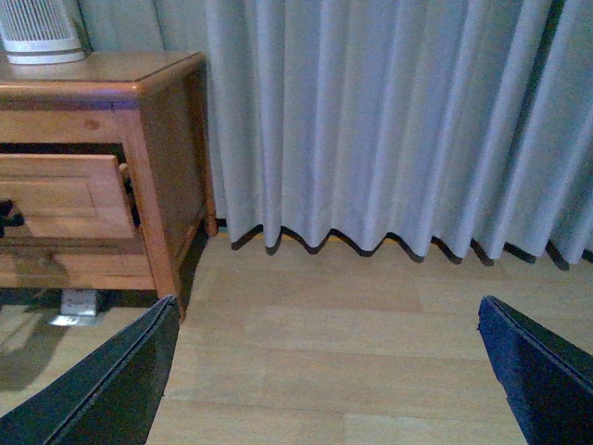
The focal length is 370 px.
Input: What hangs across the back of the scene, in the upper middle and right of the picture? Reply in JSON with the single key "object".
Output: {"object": "curtain"}
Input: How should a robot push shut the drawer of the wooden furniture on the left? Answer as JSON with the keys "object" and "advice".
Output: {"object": "drawer", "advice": "Press gently near the middle of its front and push straight in, stopping when it meets resistance."}
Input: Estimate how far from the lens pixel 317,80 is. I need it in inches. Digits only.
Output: 31.5
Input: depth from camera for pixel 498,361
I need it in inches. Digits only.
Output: 3.6
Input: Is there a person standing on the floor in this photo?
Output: No, nobody is there.
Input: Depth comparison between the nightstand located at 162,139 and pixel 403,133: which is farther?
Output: pixel 403,133
